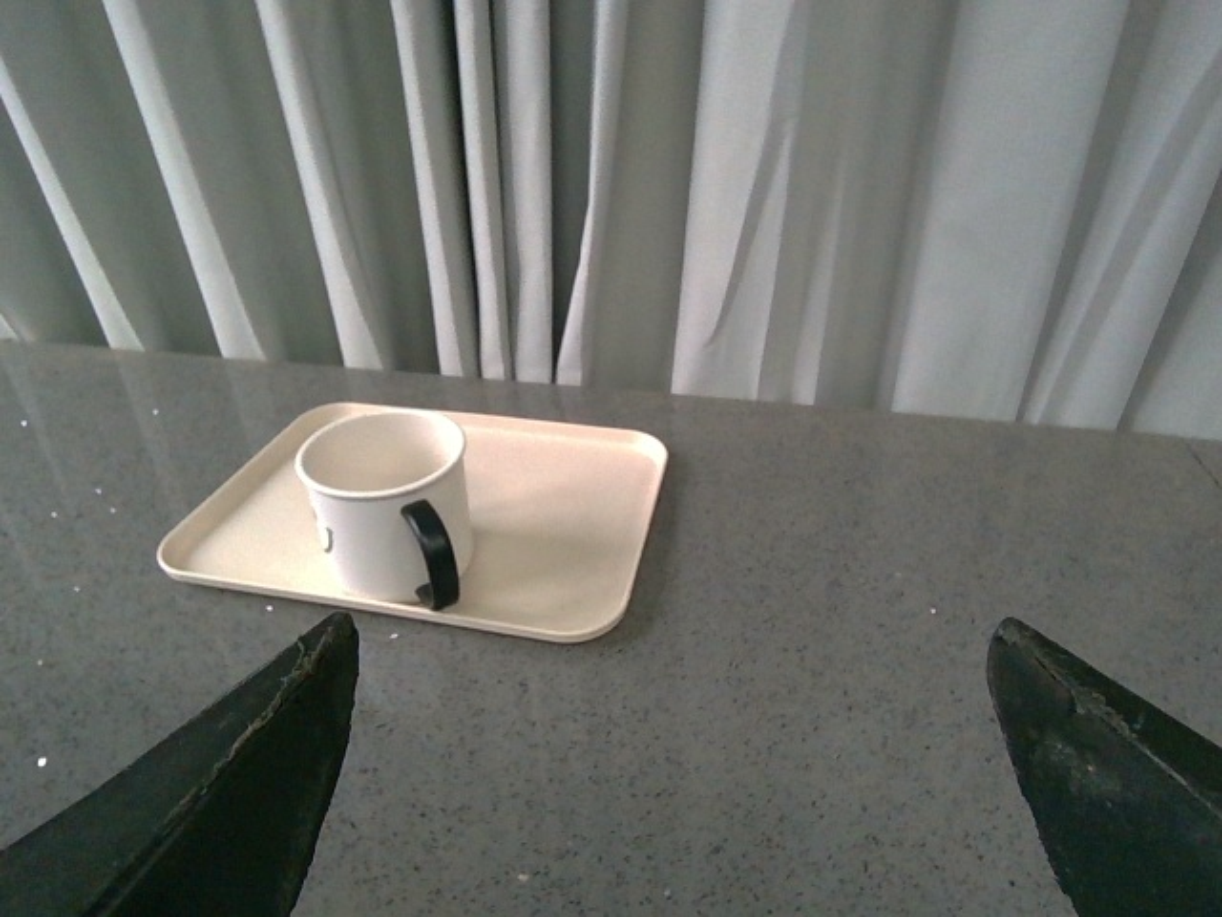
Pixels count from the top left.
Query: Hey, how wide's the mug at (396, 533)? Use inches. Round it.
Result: 3 inches
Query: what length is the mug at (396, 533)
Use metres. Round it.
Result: 0.12 metres
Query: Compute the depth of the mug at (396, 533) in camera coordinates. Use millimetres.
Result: 417 millimetres
